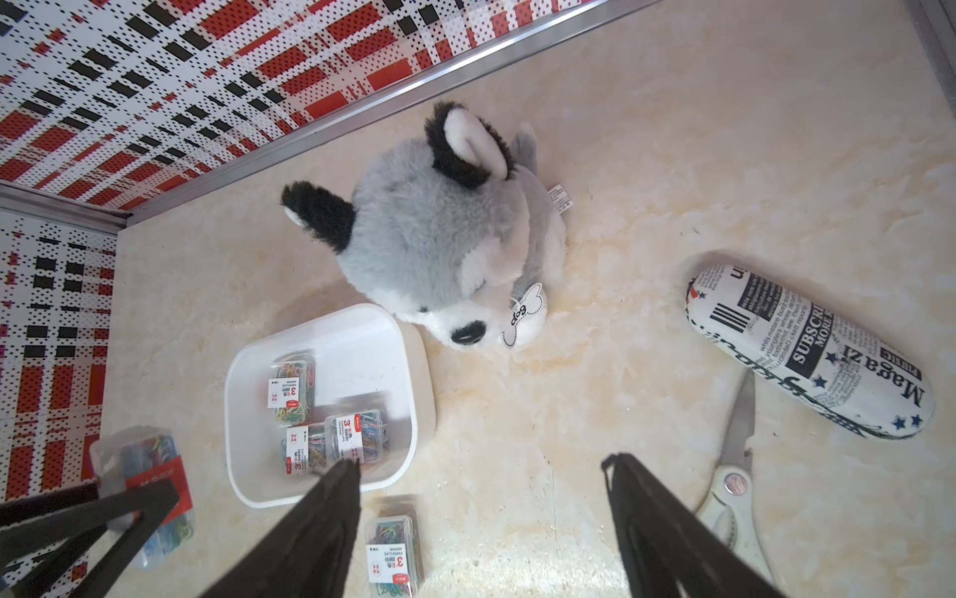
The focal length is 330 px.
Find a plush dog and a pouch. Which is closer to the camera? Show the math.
Plush dog: at (449, 243), depth: about 16.0 cm
Pouch: at (812, 351), depth: about 23.9 cm
Depths: 16.0 < 23.9
Closer to the camera: plush dog
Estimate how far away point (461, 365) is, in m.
0.37
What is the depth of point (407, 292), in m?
0.17
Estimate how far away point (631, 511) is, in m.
0.08
